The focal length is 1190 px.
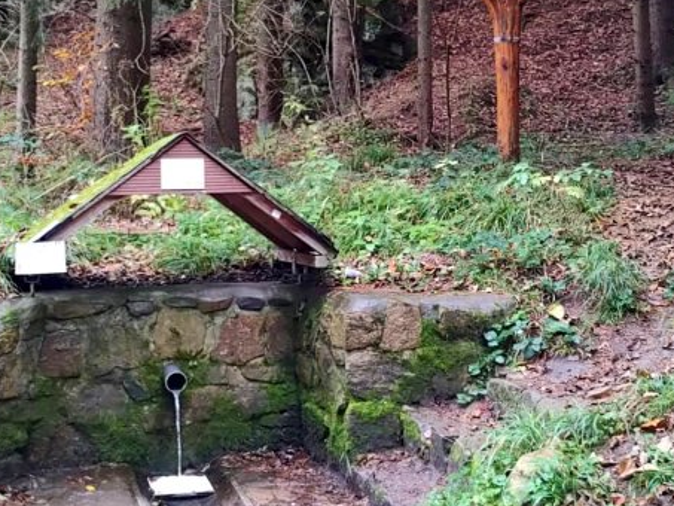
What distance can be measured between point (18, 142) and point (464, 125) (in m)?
6.39

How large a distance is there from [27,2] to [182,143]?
6271 millimetres

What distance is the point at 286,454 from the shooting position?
27.3ft

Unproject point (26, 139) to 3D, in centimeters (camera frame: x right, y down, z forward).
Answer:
(-289, -106, 1117)

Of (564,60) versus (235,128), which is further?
(564,60)

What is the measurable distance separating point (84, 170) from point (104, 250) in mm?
1396

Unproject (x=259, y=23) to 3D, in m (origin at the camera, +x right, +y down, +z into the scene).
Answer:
(-0.82, -2.43, 12.54)

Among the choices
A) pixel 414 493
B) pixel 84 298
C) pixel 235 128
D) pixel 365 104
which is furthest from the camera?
pixel 365 104

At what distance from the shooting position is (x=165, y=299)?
831 cm

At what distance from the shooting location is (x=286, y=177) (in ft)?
35.0

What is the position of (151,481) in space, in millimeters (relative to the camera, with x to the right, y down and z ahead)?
(-1206, 1482, 7841)

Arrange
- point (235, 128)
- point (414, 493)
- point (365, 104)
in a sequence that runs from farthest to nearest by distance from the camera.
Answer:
point (365, 104), point (235, 128), point (414, 493)

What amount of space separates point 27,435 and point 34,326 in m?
0.70

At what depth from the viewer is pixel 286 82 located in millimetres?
14732

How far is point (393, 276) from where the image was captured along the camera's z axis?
826 cm

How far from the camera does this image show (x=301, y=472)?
7.91 meters

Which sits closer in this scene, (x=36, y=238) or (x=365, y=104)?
(x=36, y=238)

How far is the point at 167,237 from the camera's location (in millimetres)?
8945

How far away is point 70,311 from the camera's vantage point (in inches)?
317

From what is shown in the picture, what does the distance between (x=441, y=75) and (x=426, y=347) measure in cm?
1012

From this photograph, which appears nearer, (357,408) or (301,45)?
(357,408)

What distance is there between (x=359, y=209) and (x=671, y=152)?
3.93 m

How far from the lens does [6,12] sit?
54.1ft
